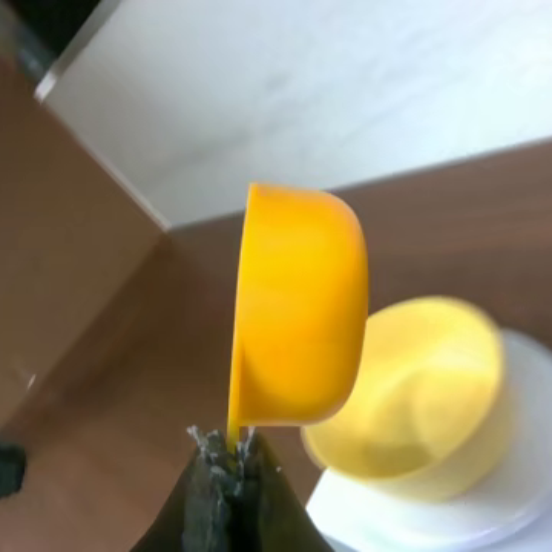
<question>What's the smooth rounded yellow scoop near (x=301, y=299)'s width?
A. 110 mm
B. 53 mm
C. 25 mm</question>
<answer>C.</answer>
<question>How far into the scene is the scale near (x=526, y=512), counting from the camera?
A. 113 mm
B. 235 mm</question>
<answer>B.</answer>
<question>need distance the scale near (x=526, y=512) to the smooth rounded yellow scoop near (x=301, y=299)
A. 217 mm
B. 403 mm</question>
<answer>A.</answer>
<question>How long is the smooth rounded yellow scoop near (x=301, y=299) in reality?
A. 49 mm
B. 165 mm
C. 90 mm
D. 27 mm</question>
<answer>A.</answer>
